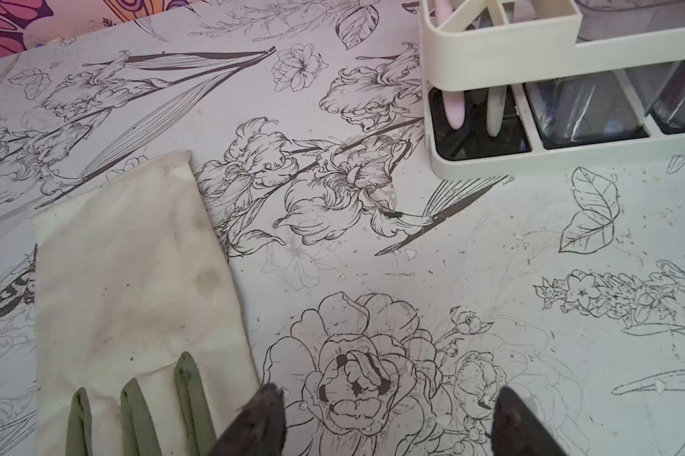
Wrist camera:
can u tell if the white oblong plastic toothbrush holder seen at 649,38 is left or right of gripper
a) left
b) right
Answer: b
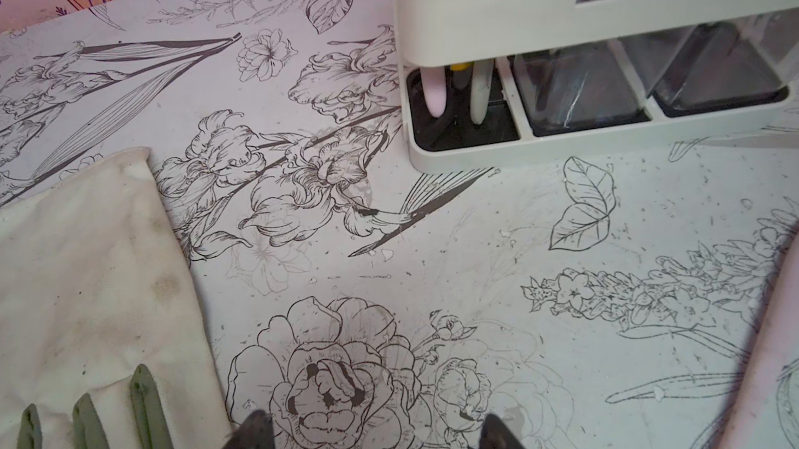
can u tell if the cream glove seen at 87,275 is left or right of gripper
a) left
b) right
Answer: a
